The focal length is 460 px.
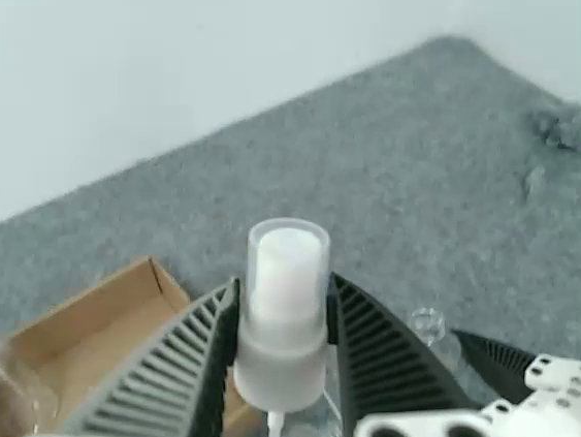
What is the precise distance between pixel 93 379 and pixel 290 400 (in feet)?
1.09

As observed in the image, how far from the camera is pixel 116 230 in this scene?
0.50m

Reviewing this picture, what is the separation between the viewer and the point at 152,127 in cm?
55.7

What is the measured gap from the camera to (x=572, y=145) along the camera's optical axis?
21.71 inches

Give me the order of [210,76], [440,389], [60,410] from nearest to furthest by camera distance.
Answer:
[440,389] → [60,410] → [210,76]

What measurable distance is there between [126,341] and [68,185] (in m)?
0.22

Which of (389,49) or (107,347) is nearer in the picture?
(107,347)

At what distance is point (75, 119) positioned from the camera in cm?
49.9

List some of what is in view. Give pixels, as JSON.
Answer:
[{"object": "bottle", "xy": [426, 325]}]

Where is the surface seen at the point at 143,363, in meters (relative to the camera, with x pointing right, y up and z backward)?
(-0.030, -0.030, -0.095)

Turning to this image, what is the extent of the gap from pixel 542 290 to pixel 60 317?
43.9 cm

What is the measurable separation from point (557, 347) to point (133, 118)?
48.8 centimetres

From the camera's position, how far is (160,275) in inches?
17.25

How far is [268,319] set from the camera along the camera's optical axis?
118mm

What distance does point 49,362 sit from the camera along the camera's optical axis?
408 millimetres

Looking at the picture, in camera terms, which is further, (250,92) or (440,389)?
(250,92)

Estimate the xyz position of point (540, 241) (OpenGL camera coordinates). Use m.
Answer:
(0.255, -0.023, -0.473)

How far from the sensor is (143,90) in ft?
1.71
